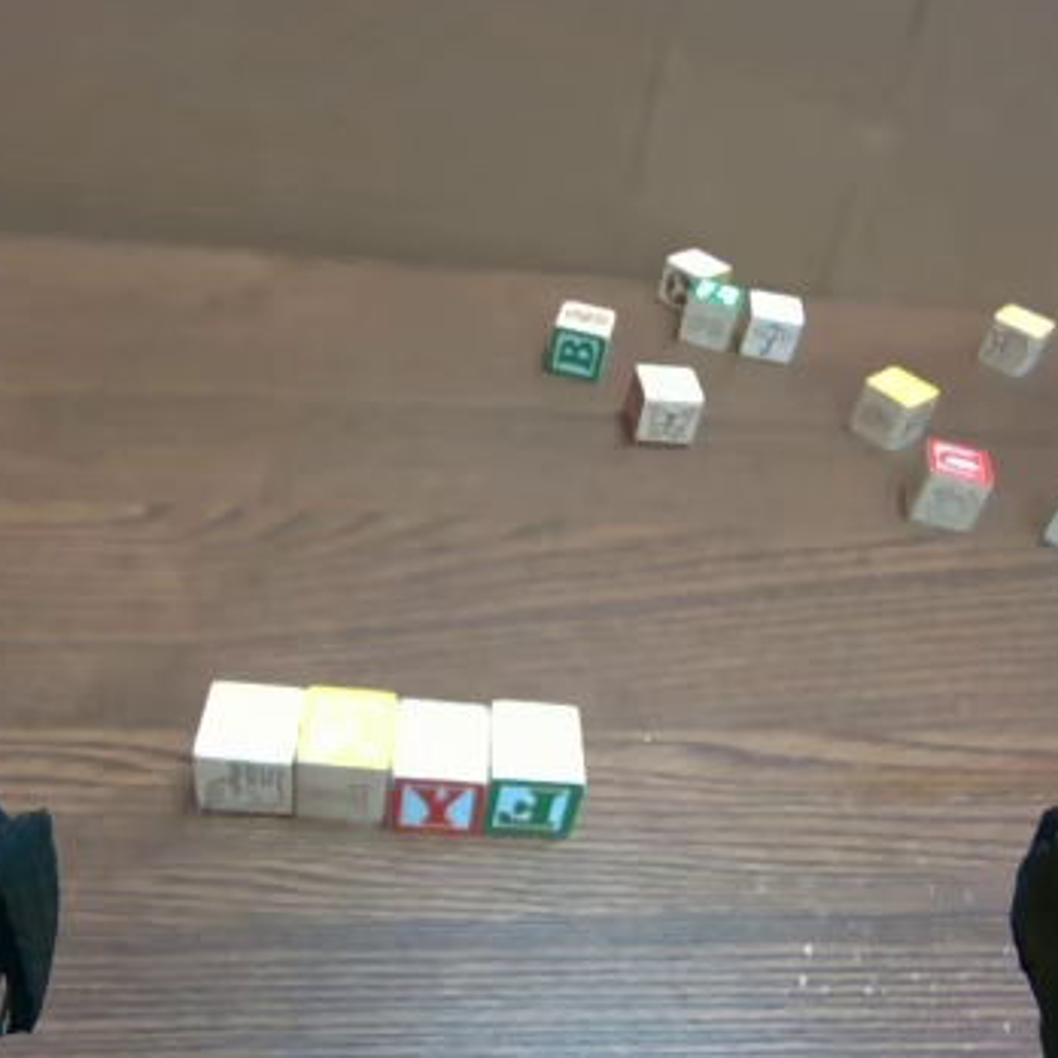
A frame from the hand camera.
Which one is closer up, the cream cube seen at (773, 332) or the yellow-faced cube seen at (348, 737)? The yellow-faced cube
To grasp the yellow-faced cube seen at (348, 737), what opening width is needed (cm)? Approx. 2.8 cm
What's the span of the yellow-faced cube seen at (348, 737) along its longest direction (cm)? Approx. 4.1 cm
